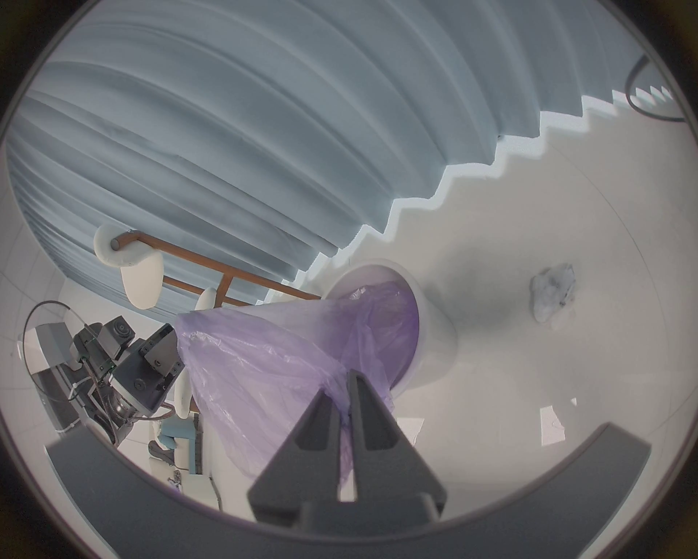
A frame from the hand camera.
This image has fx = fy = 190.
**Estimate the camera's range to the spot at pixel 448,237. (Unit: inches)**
approx. 18.6 inches

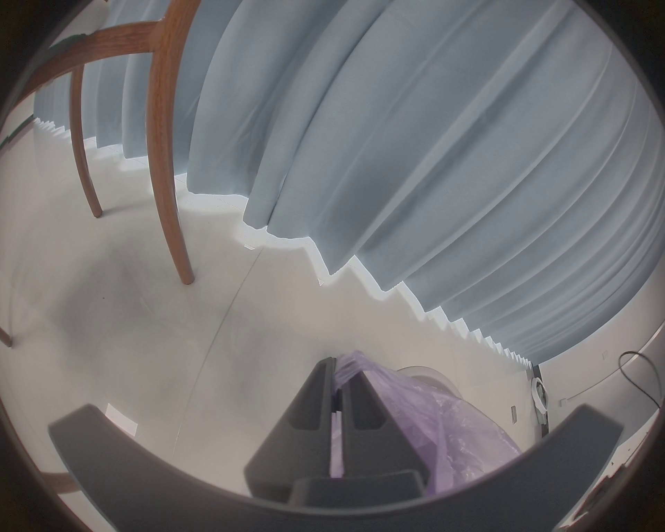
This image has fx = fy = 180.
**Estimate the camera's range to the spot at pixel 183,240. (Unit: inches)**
approx. 9.2 inches

